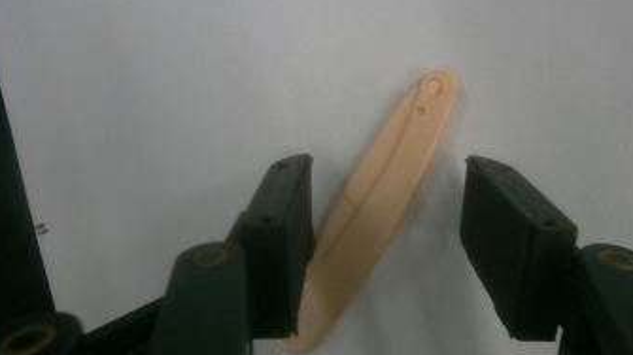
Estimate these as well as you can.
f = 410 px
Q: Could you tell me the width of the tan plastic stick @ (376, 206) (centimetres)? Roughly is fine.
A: 2 centimetres
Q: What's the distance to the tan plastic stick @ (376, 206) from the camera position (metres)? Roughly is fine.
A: 0.11 metres
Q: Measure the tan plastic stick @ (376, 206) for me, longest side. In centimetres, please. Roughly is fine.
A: 9 centimetres
